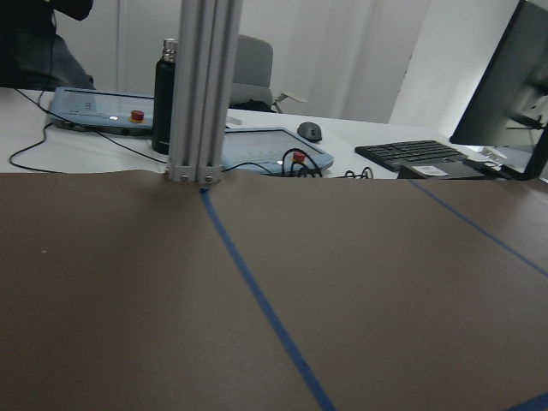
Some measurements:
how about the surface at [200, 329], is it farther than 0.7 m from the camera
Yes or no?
no
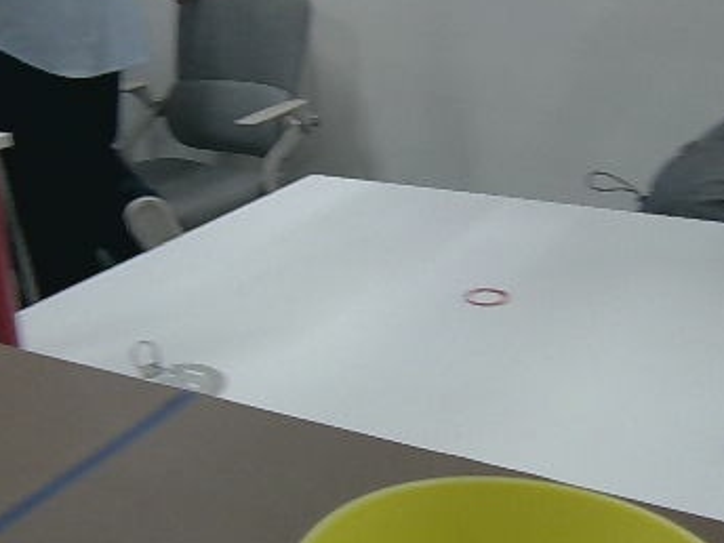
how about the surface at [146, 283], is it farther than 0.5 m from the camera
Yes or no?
yes
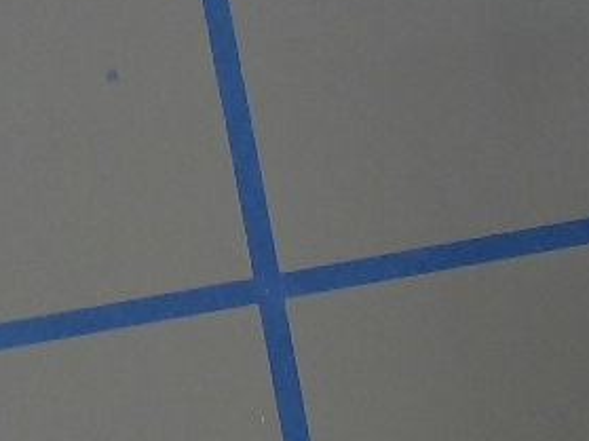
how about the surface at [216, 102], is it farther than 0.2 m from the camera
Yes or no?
yes
